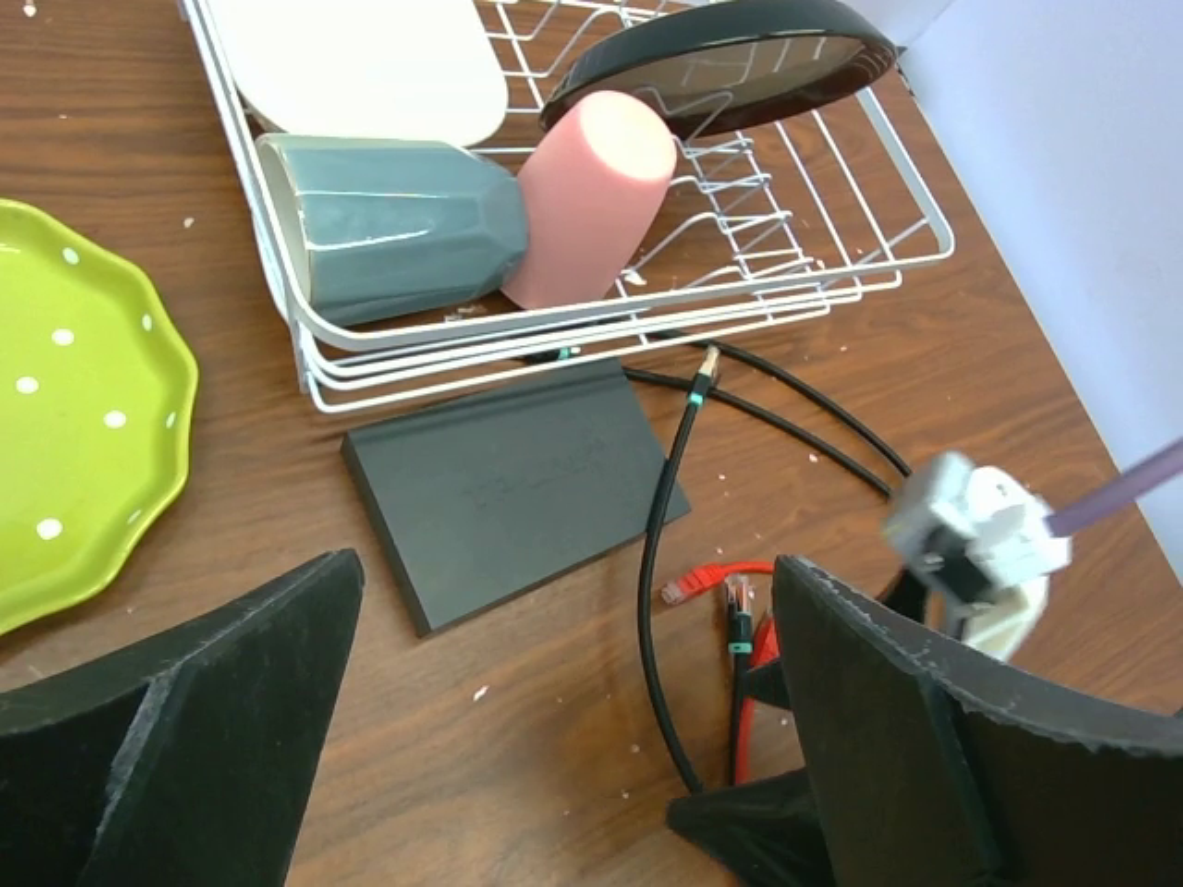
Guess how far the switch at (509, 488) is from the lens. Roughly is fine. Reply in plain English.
The estimated depth of the switch at (509, 488) from the camera is 0.35 metres.
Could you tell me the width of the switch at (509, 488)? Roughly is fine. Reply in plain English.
The switch at (509, 488) is roughly 0.10 metres across.
